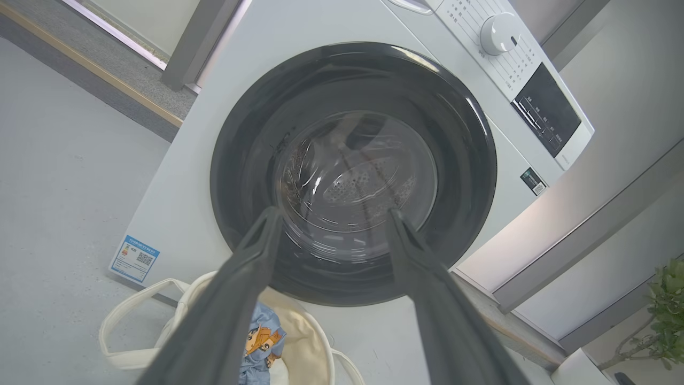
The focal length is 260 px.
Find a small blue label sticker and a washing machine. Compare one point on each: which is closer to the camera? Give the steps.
Small blue label sticker: pixel (136, 257), depth ≈ 50.9 cm
Washing machine: pixel (381, 105), depth ≈ 40.8 cm
Depths: 40.8 < 50.9
Closer: washing machine
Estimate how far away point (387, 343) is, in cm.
99.9
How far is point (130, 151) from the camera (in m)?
0.875
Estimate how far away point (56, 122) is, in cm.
74.9
